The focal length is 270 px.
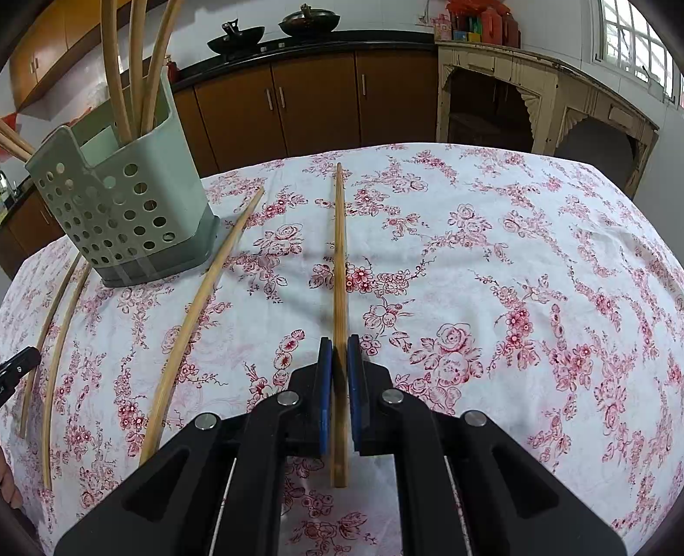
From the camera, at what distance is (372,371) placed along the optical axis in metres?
0.10

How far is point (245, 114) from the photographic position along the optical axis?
3.412 feet

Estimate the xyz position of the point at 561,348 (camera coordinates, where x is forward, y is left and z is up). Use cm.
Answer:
(11.5, -13.0, -4.1)

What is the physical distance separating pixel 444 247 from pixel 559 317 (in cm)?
9.5

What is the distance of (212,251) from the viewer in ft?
0.63

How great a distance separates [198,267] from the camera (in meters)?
0.18

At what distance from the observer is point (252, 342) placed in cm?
13.7

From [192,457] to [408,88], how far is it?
1426mm

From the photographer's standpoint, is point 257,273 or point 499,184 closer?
point 257,273

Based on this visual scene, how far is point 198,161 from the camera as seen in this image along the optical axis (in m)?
1.17

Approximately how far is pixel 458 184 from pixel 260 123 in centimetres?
119.3

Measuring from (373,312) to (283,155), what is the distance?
4.318ft

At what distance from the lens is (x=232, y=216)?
0.716 feet

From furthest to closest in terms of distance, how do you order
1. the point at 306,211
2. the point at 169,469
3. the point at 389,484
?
the point at 306,211 > the point at 389,484 > the point at 169,469

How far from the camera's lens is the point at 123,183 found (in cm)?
11.6

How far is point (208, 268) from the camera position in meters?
0.18

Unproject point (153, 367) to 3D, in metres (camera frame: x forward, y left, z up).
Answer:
(0.127, 0.115, -0.054)

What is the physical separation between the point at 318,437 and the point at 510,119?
1.49 m

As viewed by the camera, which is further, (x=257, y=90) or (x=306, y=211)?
(x=257, y=90)

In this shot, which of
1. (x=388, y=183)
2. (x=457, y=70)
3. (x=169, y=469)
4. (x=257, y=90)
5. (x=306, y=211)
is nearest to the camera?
(x=169, y=469)

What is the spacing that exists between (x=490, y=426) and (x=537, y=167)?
35.3 cm

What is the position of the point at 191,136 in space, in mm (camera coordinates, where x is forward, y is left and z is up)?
(1051, 755, 709)

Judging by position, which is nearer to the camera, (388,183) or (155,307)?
(155,307)
